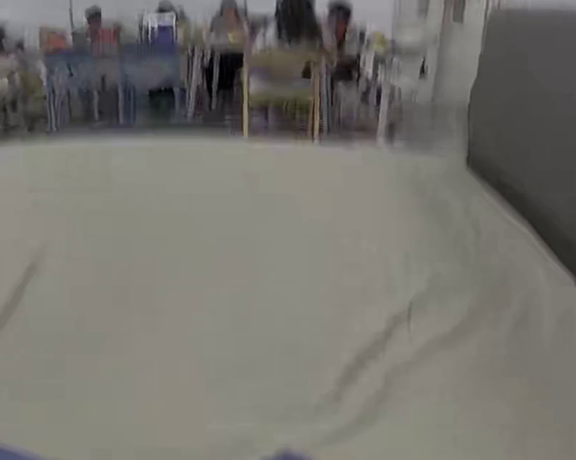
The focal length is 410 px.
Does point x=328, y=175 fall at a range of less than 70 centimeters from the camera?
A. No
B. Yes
A.
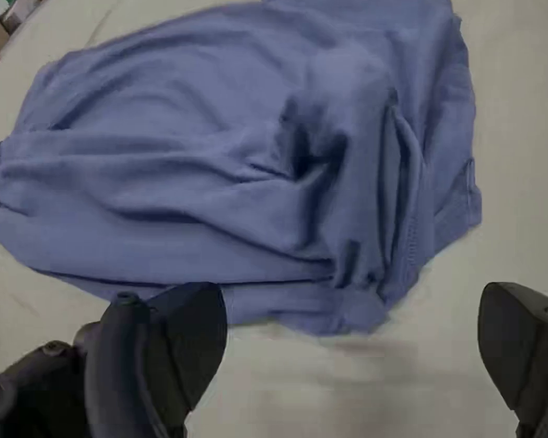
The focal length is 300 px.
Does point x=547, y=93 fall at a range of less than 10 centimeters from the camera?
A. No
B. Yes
A.
